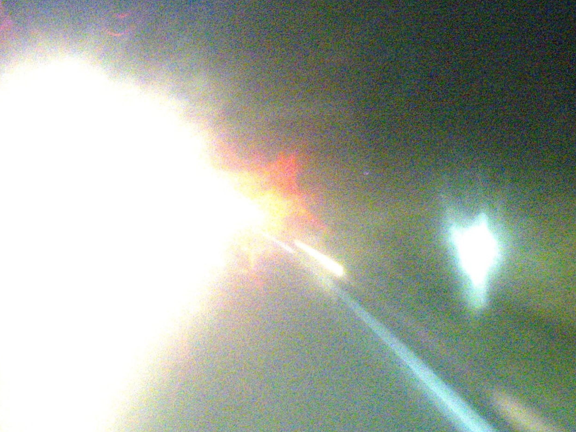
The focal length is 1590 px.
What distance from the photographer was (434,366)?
1239cm

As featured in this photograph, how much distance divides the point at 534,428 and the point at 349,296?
10.5 metres

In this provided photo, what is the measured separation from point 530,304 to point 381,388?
6.30 m

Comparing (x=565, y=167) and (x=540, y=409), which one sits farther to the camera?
(x=565, y=167)

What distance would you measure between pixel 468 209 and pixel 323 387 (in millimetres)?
4695

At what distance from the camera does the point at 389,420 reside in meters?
9.76

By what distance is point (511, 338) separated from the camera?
12.9 m

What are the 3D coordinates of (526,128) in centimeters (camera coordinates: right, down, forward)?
(547, -199, 3673)

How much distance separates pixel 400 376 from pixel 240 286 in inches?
456

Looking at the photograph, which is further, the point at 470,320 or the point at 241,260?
the point at 241,260

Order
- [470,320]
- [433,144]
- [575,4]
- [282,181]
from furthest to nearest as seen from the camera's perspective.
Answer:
1. [433,144]
2. [575,4]
3. [282,181]
4. [470,320]

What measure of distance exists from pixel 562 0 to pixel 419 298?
48.7 ft

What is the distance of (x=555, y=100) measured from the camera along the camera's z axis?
3106cm

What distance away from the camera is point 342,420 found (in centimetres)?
977

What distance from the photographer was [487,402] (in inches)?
423

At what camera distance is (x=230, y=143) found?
77.3ft

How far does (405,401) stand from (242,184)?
1291 cm

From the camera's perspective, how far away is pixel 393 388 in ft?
36.5

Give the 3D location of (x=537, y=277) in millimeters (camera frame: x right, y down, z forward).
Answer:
(2895, 710, 18529)

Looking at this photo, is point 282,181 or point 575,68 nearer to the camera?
point 282,181

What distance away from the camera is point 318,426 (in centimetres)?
961

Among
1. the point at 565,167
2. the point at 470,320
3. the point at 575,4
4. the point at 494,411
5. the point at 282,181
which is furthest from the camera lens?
the point at 575,4

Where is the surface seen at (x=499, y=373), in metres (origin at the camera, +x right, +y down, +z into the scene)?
(1.52, 1.12, 11.49)
